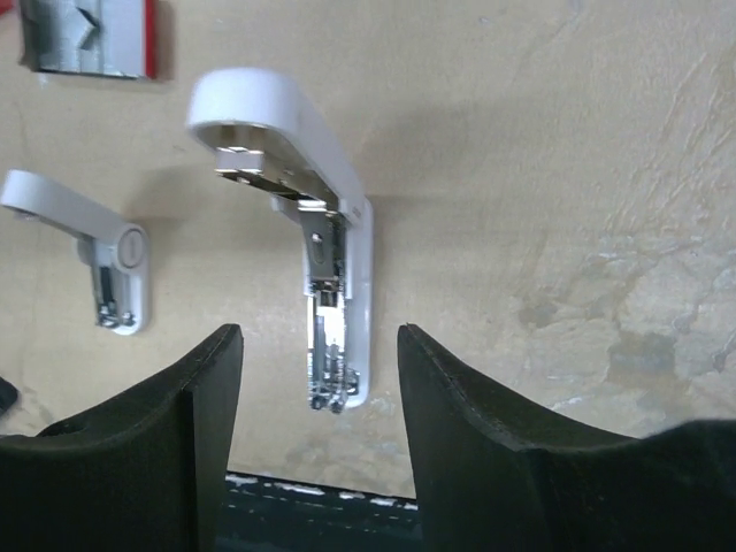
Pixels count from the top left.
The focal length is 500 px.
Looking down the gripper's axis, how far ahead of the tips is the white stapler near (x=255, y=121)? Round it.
Roughly 0.02 meters.

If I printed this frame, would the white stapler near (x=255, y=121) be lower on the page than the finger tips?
No.

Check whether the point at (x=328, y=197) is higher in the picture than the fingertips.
Yes.

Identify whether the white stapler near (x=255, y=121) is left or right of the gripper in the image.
Confirmed: left.

